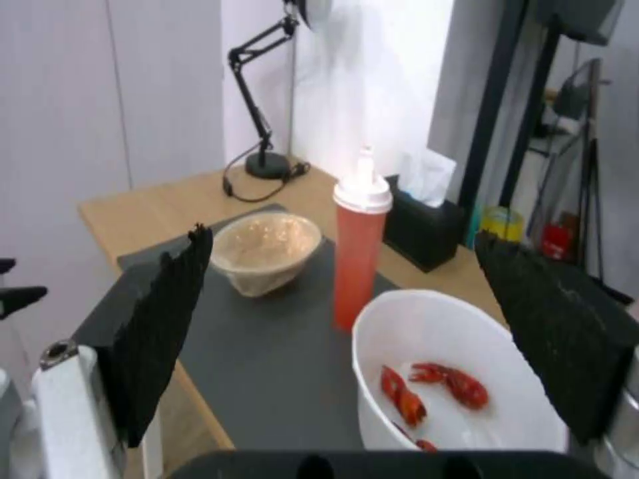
- quick q: the spot at (577,190) under 100 centimeters from the cam? (Y/N)
= N.
- Depth estimate for the spot at (70,35), please. I need it in centimetres.
= 97.6
- closest to cam between the spot at (402,255) and the spot at (248,397)?
= spot at (248,397)
- Can you estimate how far the spot at (577,190) is from the spot at (536,363)? I need it in centimetres.
= 320.2
